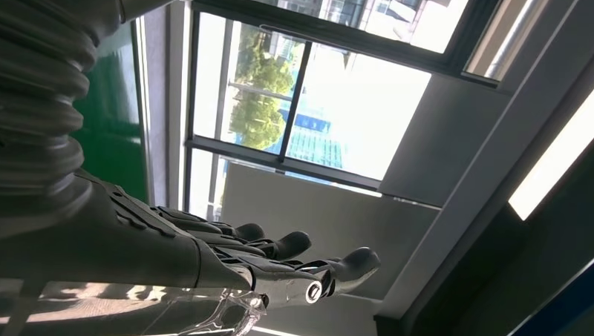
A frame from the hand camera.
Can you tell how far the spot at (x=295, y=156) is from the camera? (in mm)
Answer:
2408 mm
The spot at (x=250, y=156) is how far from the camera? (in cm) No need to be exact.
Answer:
235 cm
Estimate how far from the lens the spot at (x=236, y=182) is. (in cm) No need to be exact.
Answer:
247 cm
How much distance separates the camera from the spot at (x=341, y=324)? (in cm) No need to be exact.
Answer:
278 cm
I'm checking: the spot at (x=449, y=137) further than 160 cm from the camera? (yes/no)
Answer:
yes
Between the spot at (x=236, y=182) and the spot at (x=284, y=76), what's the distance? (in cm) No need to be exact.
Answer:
88 cm
